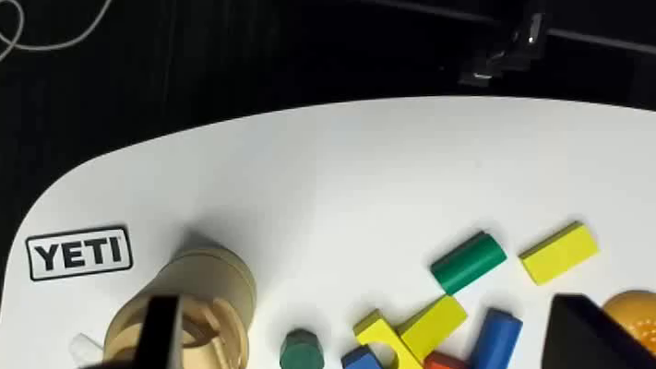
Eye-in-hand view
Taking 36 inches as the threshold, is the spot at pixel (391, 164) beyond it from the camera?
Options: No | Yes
No
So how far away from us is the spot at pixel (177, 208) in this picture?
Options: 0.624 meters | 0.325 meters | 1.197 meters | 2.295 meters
0.624 meters
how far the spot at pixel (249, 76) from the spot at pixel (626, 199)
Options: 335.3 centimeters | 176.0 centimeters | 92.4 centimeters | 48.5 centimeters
92.4 centimeters
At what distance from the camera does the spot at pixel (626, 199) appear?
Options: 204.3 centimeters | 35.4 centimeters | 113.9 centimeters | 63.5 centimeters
63.5 centimeters
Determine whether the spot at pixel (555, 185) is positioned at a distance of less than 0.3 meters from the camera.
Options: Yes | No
No
